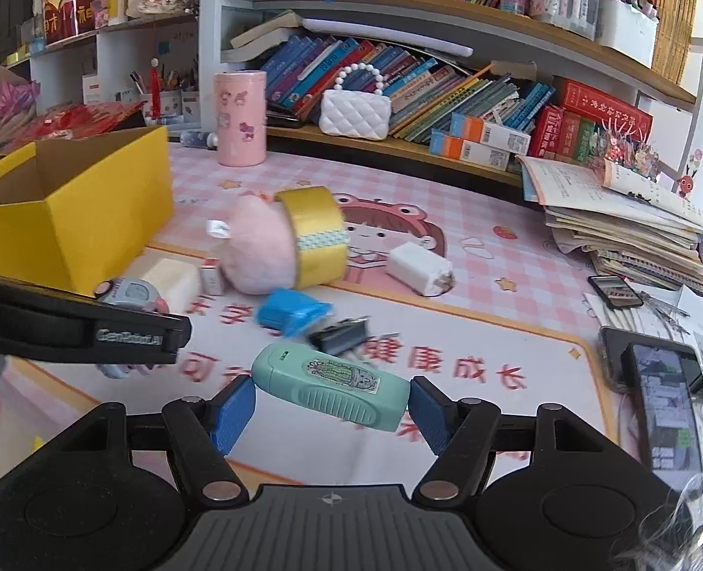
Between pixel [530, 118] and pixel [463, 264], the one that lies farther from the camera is pixel [530, 118].
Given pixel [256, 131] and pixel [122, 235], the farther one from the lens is pixel [256, 131].
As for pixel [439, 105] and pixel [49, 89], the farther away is pixel [49, 89].
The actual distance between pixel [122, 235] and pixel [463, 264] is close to fourteen inches.
